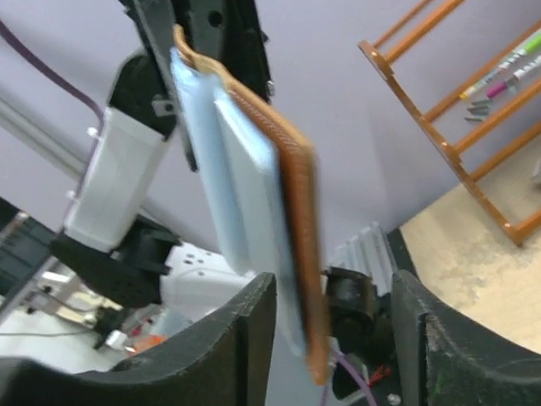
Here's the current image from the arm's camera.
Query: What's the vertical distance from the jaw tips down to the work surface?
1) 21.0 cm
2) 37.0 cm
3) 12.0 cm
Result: 2) 37.0 cm
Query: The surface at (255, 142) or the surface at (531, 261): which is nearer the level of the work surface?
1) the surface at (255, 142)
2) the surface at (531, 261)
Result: 2) the surface at (531, 261)
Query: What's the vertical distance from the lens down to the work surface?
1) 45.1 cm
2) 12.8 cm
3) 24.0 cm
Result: 1) 45.1 cm
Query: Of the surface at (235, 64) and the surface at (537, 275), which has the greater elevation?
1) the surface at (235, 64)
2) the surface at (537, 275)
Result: 1) the surface at (235, 64)
